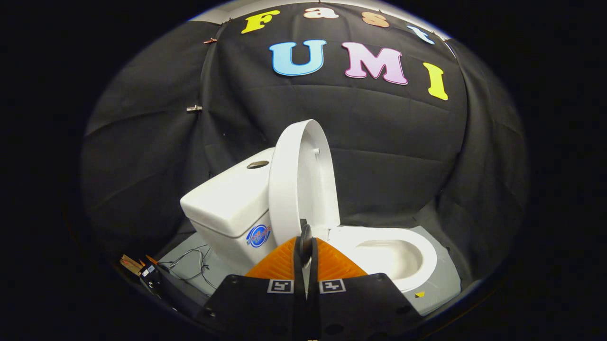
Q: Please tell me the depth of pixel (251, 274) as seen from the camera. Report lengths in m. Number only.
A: 0.078
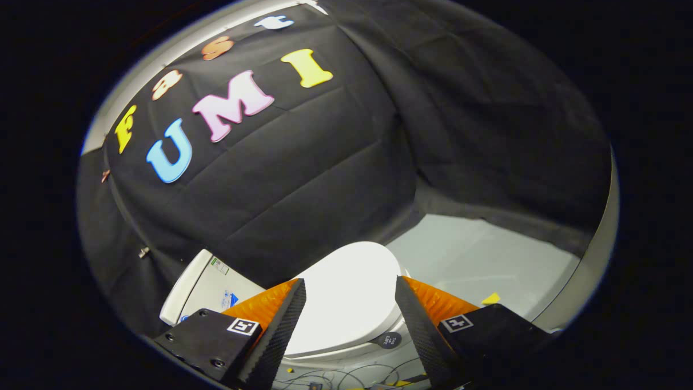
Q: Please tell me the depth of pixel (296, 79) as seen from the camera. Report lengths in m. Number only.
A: 0.687
